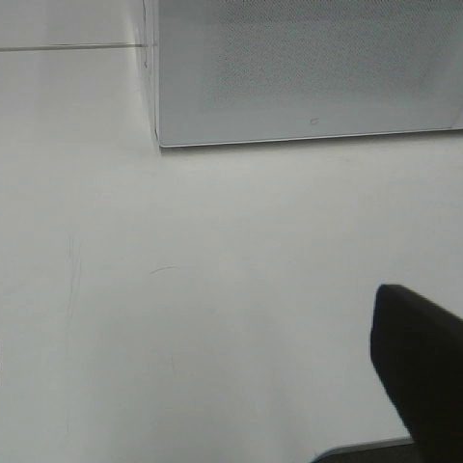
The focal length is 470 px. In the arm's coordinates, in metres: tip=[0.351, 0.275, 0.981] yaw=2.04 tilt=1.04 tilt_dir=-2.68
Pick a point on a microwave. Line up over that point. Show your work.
Microwave: at (313, 68)
Spot straight below the gripper: below the image
Offset right in the image ≈ 0.140 m
Offset up in the image ≈ 0.369 m
Image right, in the arm's axes = (cos(yaw), sin(yaw)) = (cos(2.04), sin(2.04)) = (-0.452, 0.892)
Image up, in the arm's axes = (-sin(yaw), cos(yaw)) = (-0.892, -0.452)
Move = offset right × image right + offset up × image up = 0.140 × (-0.452, 0.892) + 0.369 × (-0.892, -0.452) = (-0.392, -0.042) m
Goal = tip + move = (0.351, 0.275) + (-0.392, -0.042) = (-0.041, 0.233) m
Length of the move = √((-0.392)² + (-0.042)²) = 0.394 m
Lined up already (within 0.02 m)? 0.394 ≥ 0.02, so no
